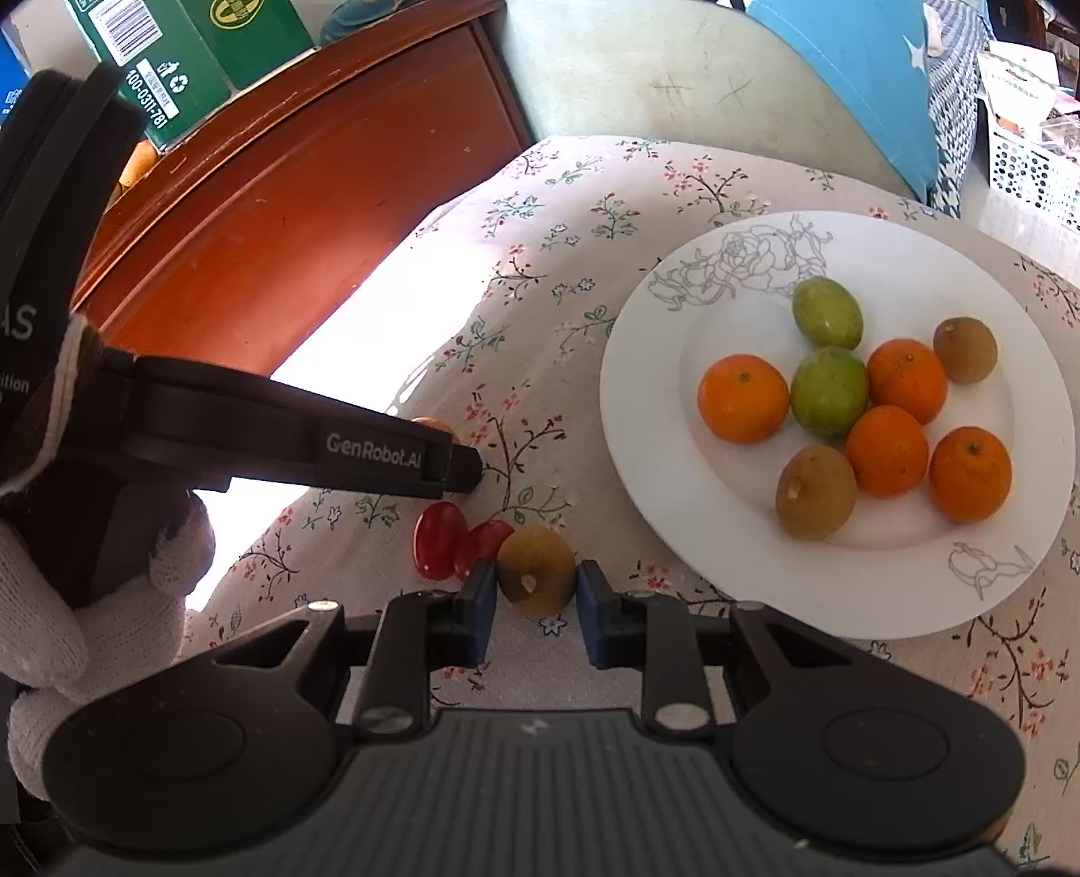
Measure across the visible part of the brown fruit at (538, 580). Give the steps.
True size ≈ 2.6 cm
Endpoints: (529, 526), (544, 616)
Size in pixels = √((544 − 529)² + (616 − 526)²) = 91 px
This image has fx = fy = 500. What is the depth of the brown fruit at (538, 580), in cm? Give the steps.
Depth = focal length × true size ÷ size in pixels = 500 × 2.6 ÷ 91 = 14.3 cm
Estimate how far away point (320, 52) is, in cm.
22.0
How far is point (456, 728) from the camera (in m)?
0.06
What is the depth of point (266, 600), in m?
0.22
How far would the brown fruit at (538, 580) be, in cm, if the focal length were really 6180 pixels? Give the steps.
Depth = focal length × true size ÷ size in pixels = 6180 × 2.6 ÷ 91 = 176.6 cm
